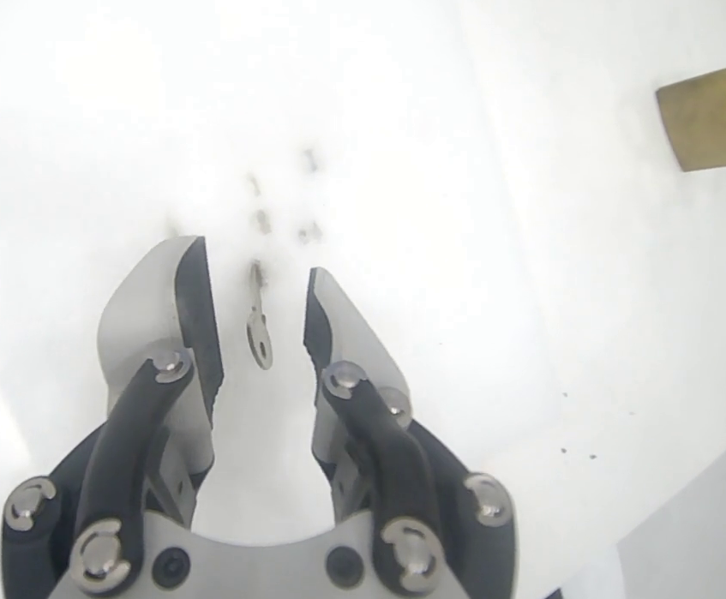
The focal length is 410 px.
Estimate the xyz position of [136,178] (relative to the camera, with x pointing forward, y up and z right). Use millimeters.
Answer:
(124, 41, -75)

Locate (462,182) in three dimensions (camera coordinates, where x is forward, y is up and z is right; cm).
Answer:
(17.8, 4.9, 4.1)

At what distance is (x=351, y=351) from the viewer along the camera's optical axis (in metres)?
0.10

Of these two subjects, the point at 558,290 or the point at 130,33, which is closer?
the point at 130,33

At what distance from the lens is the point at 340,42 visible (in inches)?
5.83

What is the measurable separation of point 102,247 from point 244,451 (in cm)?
9.1

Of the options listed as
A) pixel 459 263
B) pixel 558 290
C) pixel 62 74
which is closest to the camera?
pixel 62 74

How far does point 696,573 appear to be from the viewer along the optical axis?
1451mm

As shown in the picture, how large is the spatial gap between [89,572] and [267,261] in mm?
110

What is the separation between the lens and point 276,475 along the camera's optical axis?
0.16m

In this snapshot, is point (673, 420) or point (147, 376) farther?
point (673, 420)

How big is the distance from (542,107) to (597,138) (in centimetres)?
3.5

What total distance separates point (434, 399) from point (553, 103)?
5.51 inches

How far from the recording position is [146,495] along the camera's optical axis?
64mm

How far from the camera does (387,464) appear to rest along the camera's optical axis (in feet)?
0.25

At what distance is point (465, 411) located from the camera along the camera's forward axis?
19.4 cm

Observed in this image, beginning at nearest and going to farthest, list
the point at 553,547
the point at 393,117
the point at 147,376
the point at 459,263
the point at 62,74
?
the point at 147,376
the point at 62,74
the point at 393,117
the point at 459,263
the point at 553,547

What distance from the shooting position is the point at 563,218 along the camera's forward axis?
0.20m

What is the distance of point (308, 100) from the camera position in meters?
0.15

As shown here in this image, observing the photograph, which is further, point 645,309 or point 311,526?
point 645,309

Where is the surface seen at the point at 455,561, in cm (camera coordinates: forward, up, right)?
(6.9, -4.1, 1.4)

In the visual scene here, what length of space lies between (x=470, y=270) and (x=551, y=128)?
0.07 meters
